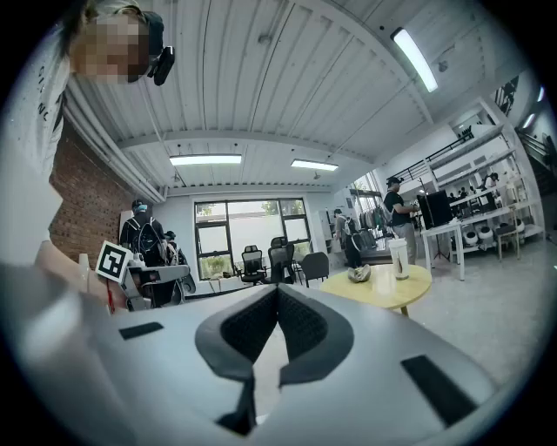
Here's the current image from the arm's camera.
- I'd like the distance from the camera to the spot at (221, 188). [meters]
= 3.35
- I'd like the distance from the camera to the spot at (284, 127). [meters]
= 1.93
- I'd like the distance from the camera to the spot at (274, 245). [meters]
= 2.07
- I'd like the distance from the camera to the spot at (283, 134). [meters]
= 2.08
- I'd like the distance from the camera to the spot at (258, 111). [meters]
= 1.55
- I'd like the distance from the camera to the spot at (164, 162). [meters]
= 1.99
